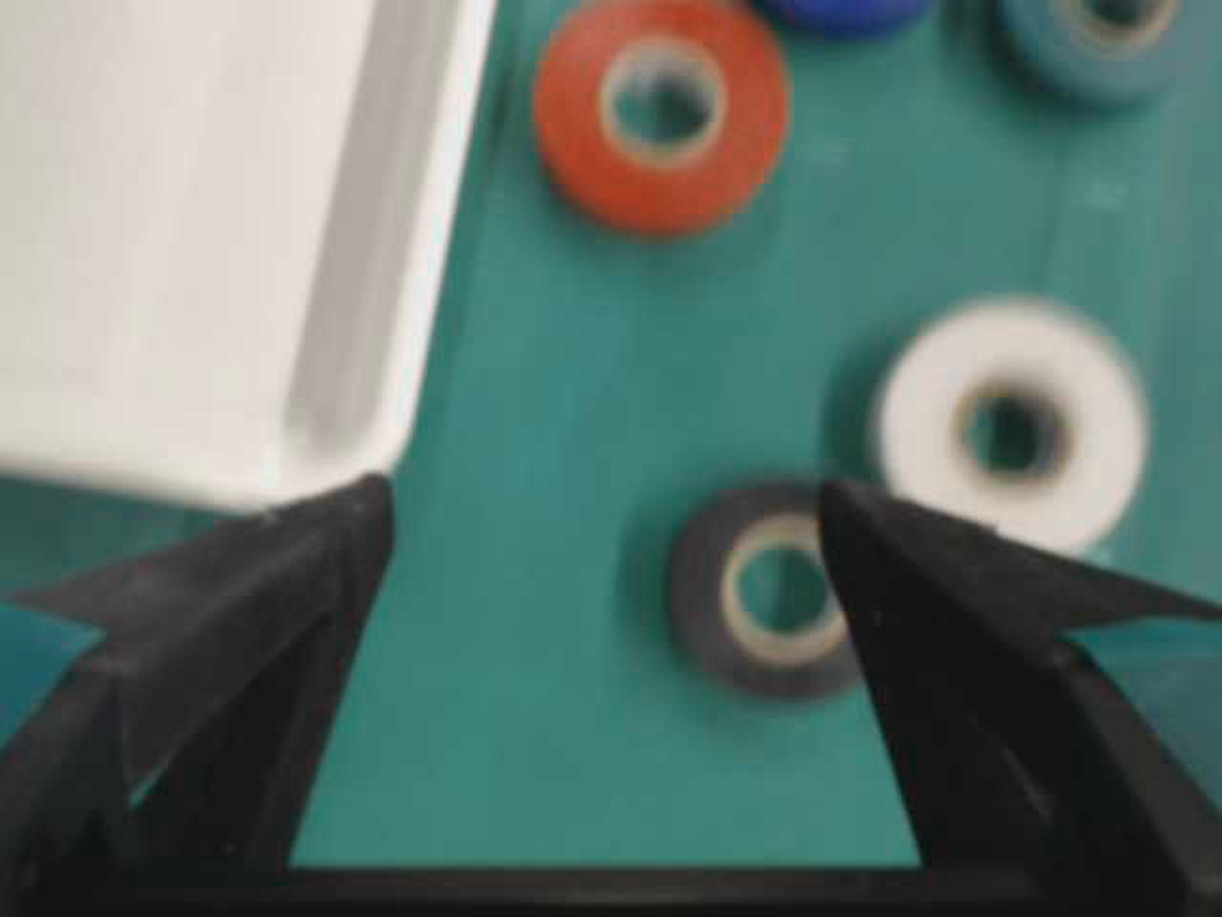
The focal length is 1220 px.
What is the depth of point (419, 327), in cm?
32.8
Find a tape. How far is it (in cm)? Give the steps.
Position in the image: (707, 52)
Edge pixels: (535, 118), (789, 118)
Size in pixels = 789 - 535 = 254 px
Real size ≈ 7.3 cm
Depth = focal length × real size / size in pixels = 1220 × 7.3 / 254 = 35.1 cm
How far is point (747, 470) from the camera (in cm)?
36.0
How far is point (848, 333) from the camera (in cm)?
36.6
